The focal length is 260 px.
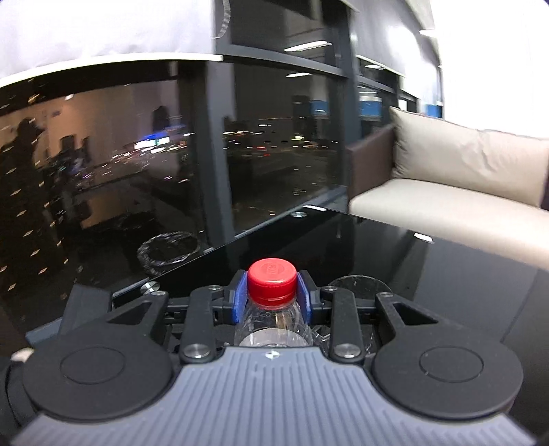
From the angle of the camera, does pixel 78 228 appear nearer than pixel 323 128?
Yes

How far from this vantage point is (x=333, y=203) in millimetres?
2102

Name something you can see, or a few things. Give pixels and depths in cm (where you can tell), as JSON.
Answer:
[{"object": "cap", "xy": [272, 281]}, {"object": "glass", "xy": [357, 285]}, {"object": "sofa", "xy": [456, 191], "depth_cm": 95.6}]

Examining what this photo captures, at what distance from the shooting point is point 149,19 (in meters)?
0.674

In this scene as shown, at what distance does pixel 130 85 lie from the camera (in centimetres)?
90.8

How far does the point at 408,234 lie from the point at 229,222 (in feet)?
3.078

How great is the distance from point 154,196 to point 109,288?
538 mm

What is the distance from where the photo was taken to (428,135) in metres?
1.052

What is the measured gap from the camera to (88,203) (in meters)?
0.930

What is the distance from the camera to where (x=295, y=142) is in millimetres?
1749

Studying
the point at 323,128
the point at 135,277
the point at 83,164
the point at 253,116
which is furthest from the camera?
the point at 323,128

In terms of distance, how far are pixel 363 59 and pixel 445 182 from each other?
1.357 meters

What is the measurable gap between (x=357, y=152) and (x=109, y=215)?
1.128 m

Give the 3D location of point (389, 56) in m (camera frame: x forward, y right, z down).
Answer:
(1.921, 1.096, -1.578)

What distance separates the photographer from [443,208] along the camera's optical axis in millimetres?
807

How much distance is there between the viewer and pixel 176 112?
111.7 cm

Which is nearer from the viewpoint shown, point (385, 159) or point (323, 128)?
point (385, 159)

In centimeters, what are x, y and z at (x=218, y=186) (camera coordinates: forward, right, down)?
(122.3, -27.8, -16.6)
